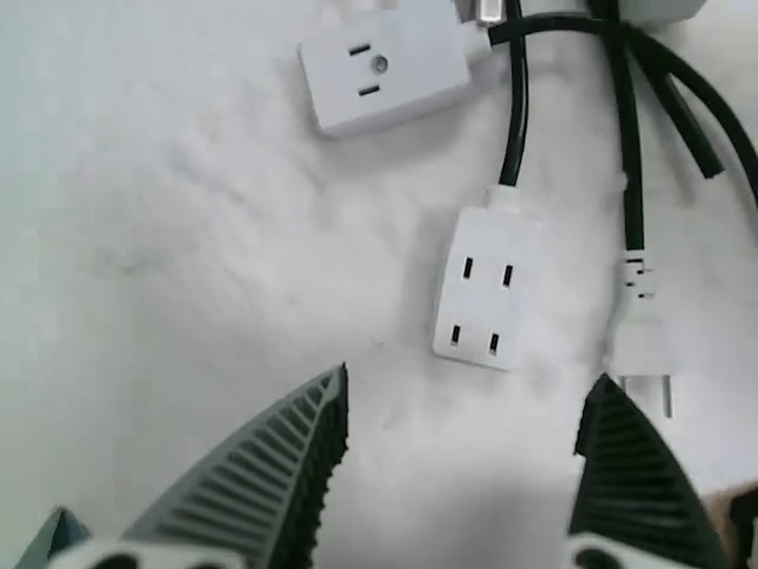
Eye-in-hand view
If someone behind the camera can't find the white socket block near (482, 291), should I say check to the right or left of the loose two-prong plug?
left

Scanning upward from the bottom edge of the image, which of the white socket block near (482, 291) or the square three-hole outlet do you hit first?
the white socket block

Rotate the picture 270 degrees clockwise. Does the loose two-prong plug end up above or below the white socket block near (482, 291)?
above

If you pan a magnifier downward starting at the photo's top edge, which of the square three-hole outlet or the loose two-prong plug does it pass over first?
the square three-hole outlet

